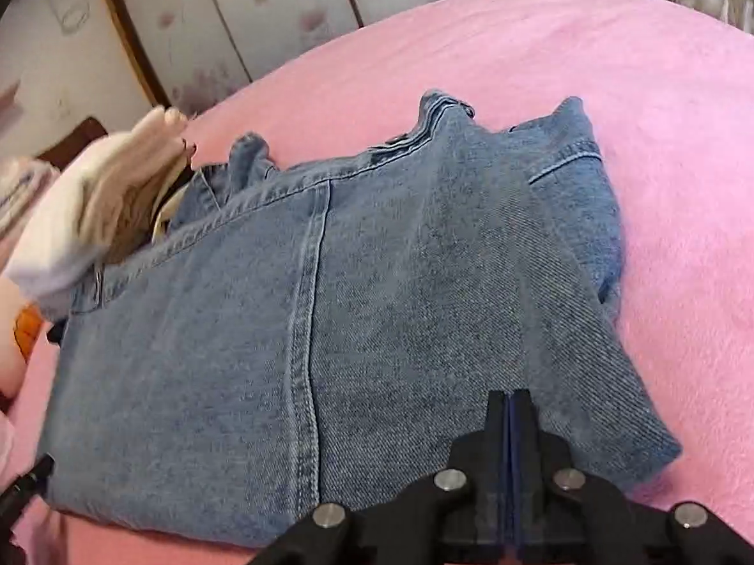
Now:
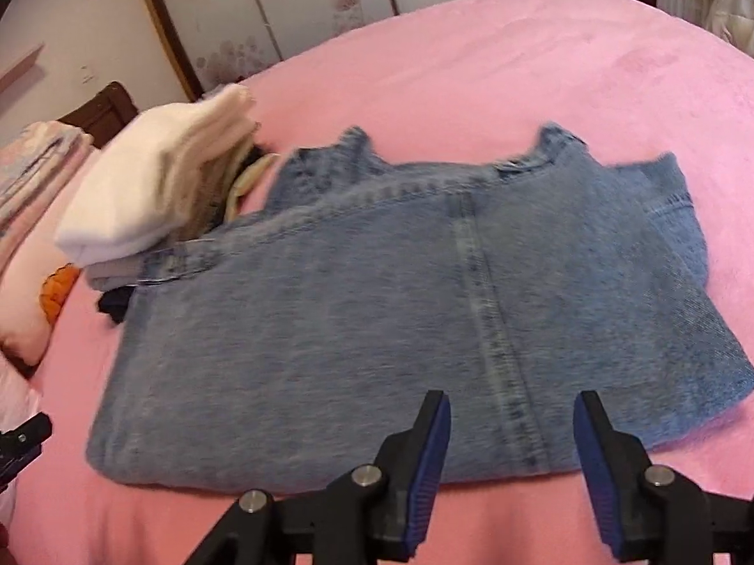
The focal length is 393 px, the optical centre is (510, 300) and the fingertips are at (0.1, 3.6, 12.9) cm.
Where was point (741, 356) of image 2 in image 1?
[639, 404]
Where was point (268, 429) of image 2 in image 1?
[113, 461]
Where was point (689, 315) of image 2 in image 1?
[557, 330]
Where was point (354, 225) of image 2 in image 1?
[222, 237]
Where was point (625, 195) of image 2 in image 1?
[503, 157]
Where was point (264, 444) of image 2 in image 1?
[109, 476]
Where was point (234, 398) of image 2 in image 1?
[99, 427]
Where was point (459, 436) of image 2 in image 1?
[245, 490]
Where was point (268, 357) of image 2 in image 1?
[125, 384]
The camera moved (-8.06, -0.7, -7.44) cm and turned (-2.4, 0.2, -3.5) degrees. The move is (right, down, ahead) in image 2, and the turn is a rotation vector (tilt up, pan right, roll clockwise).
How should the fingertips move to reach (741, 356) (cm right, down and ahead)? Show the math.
Same point in image 1: (639, 404)
Lens distortion: too large to triangulate
Depth ≈ 17.3 cm
Right of the camera ≈ 11.7 cm
Down from the camera ≈ 2.8 cm
From the fingertips = (right, down, depth) - fingertips = (11.7, 2.8, 17.3) - (0.1, 3.6, 12.9) = (11.6, -0.8, 4.4) cm
Between the fingers? no
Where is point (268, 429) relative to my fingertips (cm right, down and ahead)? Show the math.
Same point in image 1: (113, 461)
Lens distortion: too large to triangulate
Depth ≈ 19.1 cm
Right of the camera ≈ -14.3 cm
Down from the camera ≈ 7.6 cm
From the fingertips = (right, down, depth) - fingertips = (-14.3, 7.6, 19.1) - (0.1, 3.6, 12.9) = (-14.4, 4.0, 6.2) cm
Between the fingers? no
